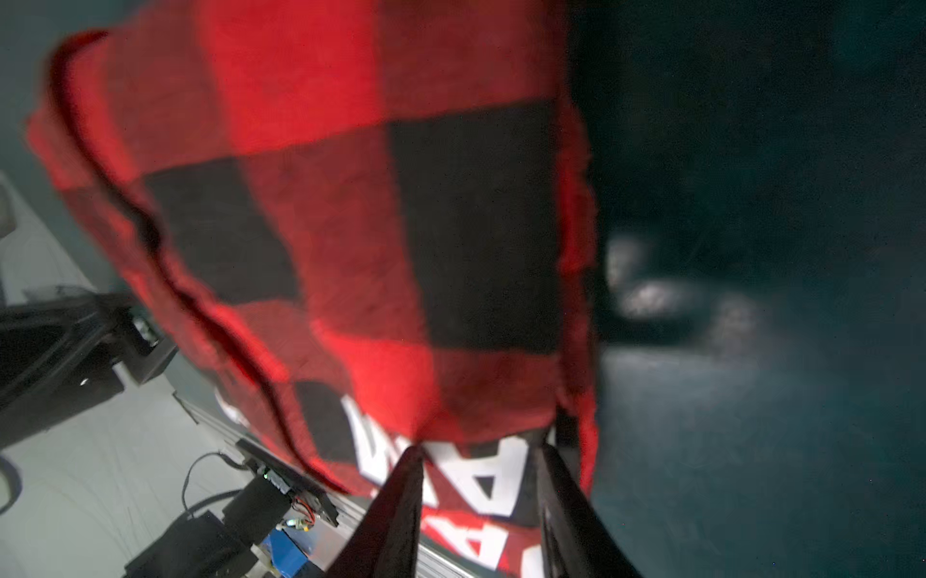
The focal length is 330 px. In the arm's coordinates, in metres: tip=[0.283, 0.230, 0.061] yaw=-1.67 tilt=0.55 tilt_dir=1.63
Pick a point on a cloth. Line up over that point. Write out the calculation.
Cloth: pixel (316, 169)
Going straight down, the gripper lands at: (471, 455)
Error right in the picture ≈ -0.030 m
Error up in the picture ≈ 0.076 m
Picture right, in the arm's axes = (cos(yaw), sin(yaw)) = (cos(-1.67), sin(-1.67)) = (-0.099, -0.995)
Picture up, in the arm's axes = (-sin(yaw), cos(yaw)) = (0.995, -0.099)
Move = error right · picture right + error up · picture up = -0.030 · (-0.099, -0.995) + 0.076 · (0.995, -0.099) = (0.079, 0.022) m
Goal = tip + move = (0.283, 0.230) + (0.079, 0.022) = (0.362, 0.252) m
Distance to move = √(0.079² + 0.022²) = 0.082 m
Lined up before moving (within 0.02 m)? 0.082 ≥ 0.02, so no
